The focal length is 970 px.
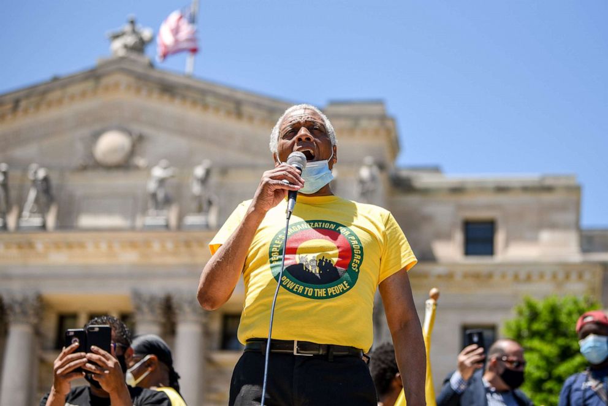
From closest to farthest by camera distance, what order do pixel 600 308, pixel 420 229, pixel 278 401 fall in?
pixel 278 401 < pixel 600 308 < pixel 420 229

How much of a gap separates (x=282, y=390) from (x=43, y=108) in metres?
34.2

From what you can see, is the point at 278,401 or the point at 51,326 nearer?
the point at 278,401

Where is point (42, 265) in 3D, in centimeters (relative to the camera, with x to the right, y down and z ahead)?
(-910, 219, 3388)

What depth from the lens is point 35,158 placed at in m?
36.6

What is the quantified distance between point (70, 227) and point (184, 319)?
18.1 ft

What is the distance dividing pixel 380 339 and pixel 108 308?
10207mm

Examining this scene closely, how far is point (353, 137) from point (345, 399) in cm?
3055

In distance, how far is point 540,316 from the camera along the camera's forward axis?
26.3 meters

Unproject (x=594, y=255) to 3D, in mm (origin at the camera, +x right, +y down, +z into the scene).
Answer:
(10802, 1951, 36219)

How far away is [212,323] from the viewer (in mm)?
34594

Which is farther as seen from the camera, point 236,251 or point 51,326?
point 51,326

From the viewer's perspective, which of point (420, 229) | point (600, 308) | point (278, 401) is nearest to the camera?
point (278, 401)

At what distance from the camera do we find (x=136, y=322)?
32781 mm

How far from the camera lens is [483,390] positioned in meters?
7.95

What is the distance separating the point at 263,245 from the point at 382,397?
2.95m

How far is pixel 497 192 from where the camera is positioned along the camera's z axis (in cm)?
3547

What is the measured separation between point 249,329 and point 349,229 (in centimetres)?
71

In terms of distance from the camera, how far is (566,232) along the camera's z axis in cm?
3462

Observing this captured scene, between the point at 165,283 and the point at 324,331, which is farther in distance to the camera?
the point at 165,283

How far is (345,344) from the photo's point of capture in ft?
15.0

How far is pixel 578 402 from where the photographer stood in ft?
26.9

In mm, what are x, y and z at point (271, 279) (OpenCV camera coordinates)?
(-156, 369, 4703)
